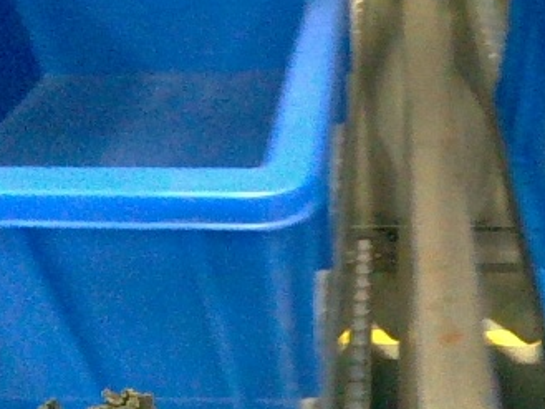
Is pixel (30, 14) nearer to the point the photo was taken from than pixel (25, 381)?
No
From this vantage point, how far off is pixel (143, 303)? Use a full sentence.
From the lens, pixel (143, 303) is about 10.8 in away.
distance camera pixel (280, 401)
Use a full sentence.
The estimated depth of pixel (280, 401) from the camera is 12.1 in.
please estimate depth for pixel (482, 393)
Use a full sentence.
Looking through the camera, pixel (482, 393) is about 11.8 in away.
From the camera, how far is pixel (257, 380)? Use a full sentence.
The camera sees pixel (257, 380) at a depth of 11.8 in.
How far away does pixel (153, 317) sit from the point where this was shot? Use a full sentence.
The camera sees pixel (153, 317) at a depth of 11.0 in.
